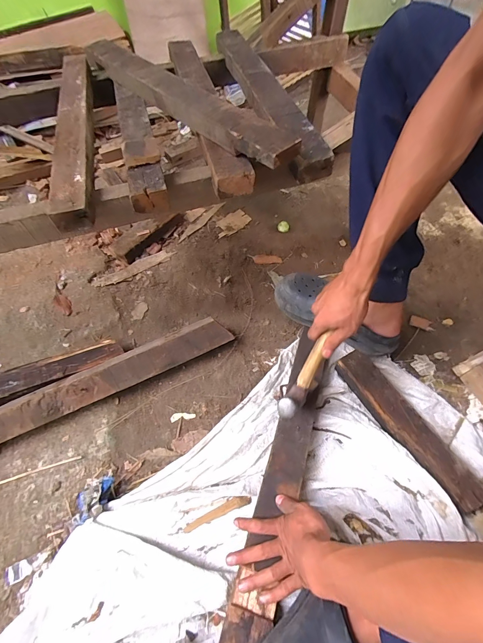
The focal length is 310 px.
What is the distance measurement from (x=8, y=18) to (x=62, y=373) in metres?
1.320

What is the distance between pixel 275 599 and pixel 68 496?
0.377 metres

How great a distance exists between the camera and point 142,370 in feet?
2.042

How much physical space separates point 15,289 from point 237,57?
78.6 centimetres

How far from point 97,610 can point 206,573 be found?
152 millimetres

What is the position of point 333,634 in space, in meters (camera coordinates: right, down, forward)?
(0.102, 0.347, 0.345)

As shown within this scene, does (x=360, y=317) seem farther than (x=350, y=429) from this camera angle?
No

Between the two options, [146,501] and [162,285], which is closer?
[146,501]

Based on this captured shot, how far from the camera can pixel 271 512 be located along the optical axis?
0.472 metres

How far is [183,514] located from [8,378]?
1.418ft

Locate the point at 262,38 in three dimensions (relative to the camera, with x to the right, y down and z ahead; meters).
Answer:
(0.054, -0.724, 0.795)

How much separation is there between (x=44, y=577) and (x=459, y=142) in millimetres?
807

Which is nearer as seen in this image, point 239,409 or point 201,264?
point 239,409

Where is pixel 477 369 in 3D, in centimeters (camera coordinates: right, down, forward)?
(46.2, 9.5, 60.9)

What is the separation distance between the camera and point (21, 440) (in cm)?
59.4

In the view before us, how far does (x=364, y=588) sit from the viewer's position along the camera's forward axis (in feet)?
0.846

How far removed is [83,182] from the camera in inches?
19.71

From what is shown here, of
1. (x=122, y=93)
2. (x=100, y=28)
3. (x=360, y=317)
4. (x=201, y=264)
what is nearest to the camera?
(x=360, y=317)

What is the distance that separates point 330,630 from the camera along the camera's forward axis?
34.9 centimetres

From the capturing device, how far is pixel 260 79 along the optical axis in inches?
26.80

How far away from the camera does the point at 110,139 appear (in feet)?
3.708

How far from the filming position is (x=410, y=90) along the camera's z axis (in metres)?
0.414

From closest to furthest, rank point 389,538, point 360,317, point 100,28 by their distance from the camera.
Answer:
point 360,317 < point 389,538 < point 100,28
